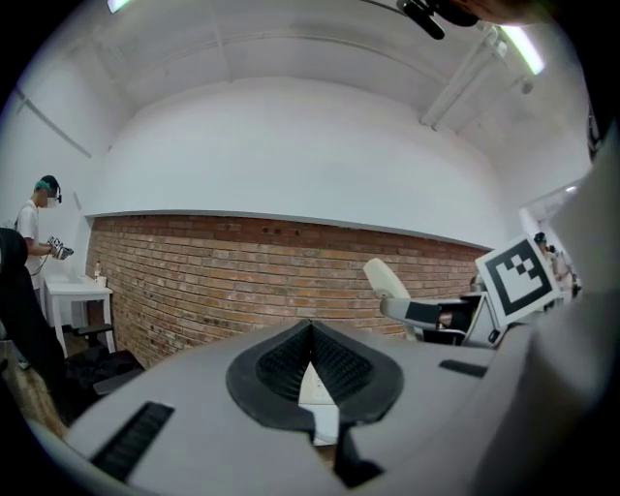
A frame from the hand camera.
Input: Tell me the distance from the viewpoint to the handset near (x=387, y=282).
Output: It's roughly 19.1 cm from the lens.
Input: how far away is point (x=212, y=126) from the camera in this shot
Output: The camera is 83.5 cm from point (x=212, y=126).
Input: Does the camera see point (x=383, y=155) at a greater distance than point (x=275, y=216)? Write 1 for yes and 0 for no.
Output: 1
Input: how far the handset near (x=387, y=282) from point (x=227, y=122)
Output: Straight line: 145.1 cm.
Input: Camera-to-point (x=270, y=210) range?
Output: Roughly 75.1 cm from the viewpoint.
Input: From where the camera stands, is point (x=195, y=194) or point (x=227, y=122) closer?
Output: Point (x=195, y=194) is closer to the camera.
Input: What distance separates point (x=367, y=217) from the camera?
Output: Around 79.5 cm.
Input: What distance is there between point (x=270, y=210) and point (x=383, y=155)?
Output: Around 89.9 cm.
